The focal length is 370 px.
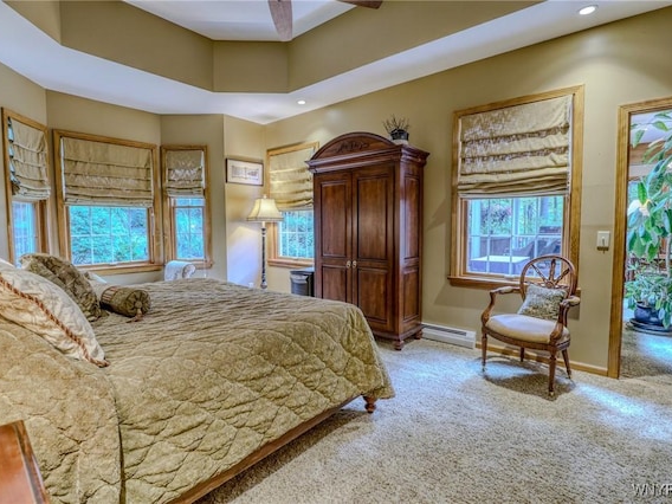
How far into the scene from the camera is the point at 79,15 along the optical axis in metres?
3.06

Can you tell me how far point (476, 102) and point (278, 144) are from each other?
2740 millimetres

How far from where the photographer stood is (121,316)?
84.2 inches

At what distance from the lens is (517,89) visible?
3.36m

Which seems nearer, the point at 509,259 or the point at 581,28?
the point at 581,28

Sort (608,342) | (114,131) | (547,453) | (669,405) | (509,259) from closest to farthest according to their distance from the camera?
(547,453) → (669,405) → (608,342) → (509,259) → (114,131)

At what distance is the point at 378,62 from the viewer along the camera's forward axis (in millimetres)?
3515

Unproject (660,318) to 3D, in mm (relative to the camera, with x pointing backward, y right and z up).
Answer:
(-4317, 3706, -765)

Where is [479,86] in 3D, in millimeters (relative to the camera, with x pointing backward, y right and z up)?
(-3556, 1371, 1579)

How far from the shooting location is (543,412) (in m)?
2.46

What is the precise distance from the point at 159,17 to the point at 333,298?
3359mm

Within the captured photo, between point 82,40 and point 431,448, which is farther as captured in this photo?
point 82,40

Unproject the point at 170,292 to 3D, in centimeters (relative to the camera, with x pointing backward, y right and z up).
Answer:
(-277, -127, -31)

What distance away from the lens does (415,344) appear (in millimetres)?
3797

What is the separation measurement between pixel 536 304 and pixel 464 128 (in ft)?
5.85

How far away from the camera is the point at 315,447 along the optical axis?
6.76 ft

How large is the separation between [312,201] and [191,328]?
2890 mm

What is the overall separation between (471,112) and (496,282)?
1.65 meters

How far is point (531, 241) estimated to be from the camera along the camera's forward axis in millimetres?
3506

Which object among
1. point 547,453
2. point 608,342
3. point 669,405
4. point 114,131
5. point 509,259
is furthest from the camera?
point 114,131

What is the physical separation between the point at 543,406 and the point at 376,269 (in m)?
1.77

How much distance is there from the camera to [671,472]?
1887 mm

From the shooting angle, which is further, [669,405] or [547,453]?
[669,405]
